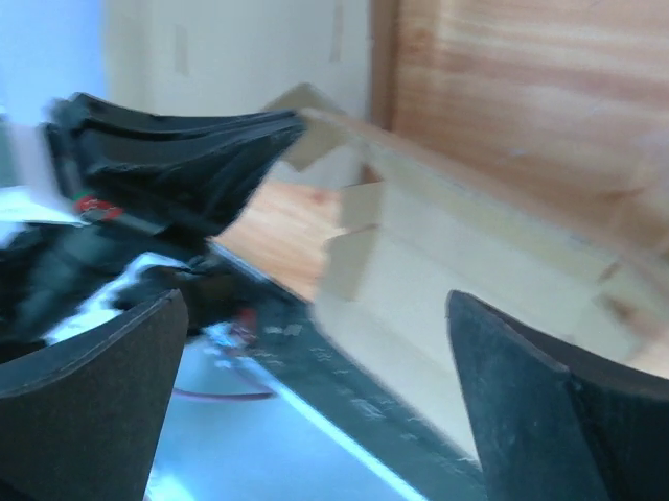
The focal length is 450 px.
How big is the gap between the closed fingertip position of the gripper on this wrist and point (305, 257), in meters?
0.339

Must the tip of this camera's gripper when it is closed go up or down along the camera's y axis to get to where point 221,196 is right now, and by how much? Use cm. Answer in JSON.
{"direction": "up", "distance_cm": 4.8}

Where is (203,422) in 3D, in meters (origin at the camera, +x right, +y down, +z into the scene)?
(-0.202, 0.265, 0.683)

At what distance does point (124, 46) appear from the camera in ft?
1.916

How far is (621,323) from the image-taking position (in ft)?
0.950

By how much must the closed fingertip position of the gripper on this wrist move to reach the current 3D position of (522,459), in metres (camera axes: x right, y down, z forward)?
(0.050, 0.027, -0.054)

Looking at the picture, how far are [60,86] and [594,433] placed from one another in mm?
710

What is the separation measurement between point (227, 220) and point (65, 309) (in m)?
0.106

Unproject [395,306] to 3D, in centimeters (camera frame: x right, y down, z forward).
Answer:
(5.7, 5.2, 42.3)

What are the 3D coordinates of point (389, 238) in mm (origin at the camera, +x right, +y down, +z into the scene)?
(49, -11, 405)

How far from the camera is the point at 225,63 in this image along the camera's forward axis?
51.0 cm

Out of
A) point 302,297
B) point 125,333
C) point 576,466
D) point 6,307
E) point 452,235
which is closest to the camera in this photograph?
point 576,466

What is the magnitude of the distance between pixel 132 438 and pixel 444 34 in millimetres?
351

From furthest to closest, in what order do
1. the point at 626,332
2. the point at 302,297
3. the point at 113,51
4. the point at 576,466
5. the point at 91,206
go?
1. the point at 113,51
2. the point at 302,297
3. the point at 626,332
4. the point at 91,206
5. the point at 576,466

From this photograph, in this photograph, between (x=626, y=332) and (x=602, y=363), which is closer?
(x=602, y=363)

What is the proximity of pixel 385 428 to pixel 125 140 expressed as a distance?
0.366 meters

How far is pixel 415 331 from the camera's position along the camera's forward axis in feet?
1.359

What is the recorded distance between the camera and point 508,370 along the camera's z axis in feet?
0.330

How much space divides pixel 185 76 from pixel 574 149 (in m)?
0.457

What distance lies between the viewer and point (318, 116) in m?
0.274

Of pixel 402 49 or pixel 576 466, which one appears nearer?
pixel 576 466

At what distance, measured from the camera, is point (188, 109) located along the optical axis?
22.28 inches

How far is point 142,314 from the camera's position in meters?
0.115

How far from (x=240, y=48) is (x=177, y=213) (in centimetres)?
32.8

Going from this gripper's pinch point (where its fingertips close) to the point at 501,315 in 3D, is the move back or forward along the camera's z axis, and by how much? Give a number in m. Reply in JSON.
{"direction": "back", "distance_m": 0.032}

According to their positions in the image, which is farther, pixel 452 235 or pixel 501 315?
pixel 452 235

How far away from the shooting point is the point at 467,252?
1.166ft
